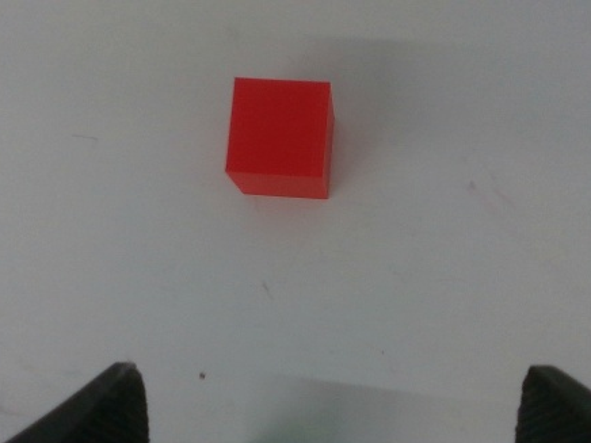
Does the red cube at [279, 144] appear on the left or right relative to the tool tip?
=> left
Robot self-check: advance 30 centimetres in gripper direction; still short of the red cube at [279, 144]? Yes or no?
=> no
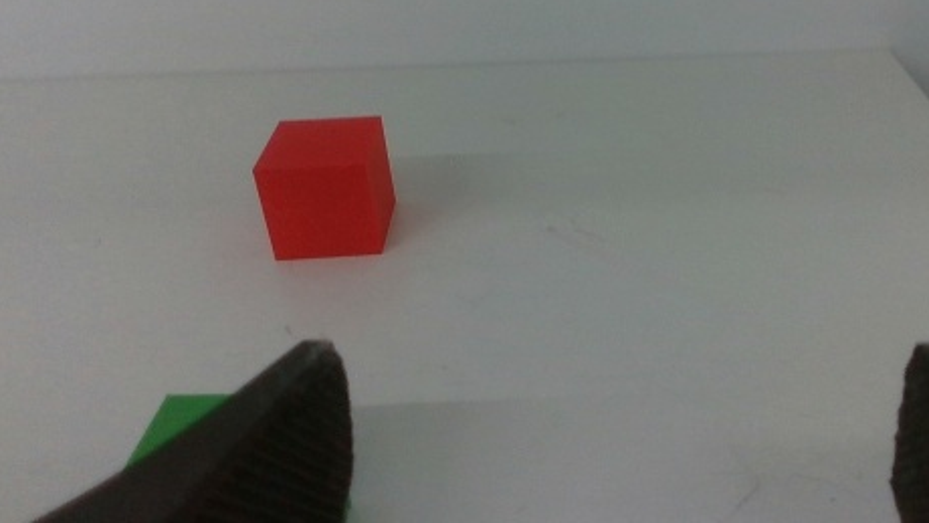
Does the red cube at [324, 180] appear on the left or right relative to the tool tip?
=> left
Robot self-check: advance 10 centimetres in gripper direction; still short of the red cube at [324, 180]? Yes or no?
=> yes
